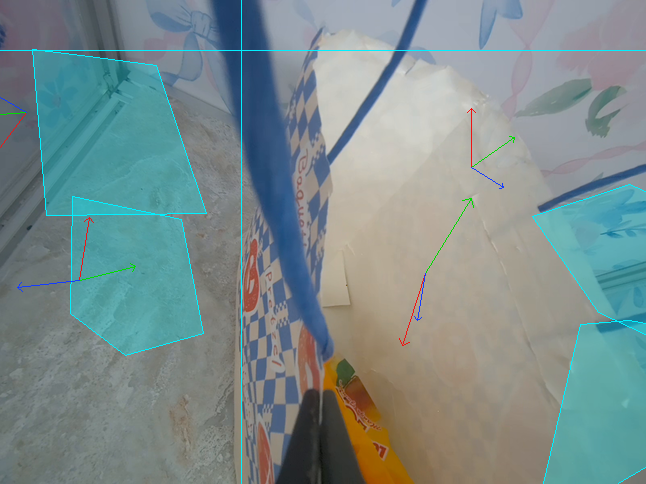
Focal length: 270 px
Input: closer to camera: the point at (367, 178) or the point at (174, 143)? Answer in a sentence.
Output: Between the point at (367, 178) and the point at (174, 143), the lens is nearest to the point at (367, 178).
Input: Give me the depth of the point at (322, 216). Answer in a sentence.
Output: The distance from the camera to the point at (322, 216) is 102 millimeters.
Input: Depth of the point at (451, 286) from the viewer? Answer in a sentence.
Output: From the viewpoint of this photo, the point at (451, 286) is 241 millimeters away.
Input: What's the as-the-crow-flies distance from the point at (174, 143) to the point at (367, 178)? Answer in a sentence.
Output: Taking depth into account, the point at (174, 143) and the point at (367, 178) are 296 millimeters apart.
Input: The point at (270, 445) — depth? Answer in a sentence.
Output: From the lens, the point at (270, 445) is about 136 millimeters away.
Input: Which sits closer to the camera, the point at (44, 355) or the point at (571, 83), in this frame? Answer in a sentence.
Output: Between the point at (571, 83) and the point at (44, 355), the nearer to the camera turns out to be the point at (44, 355).
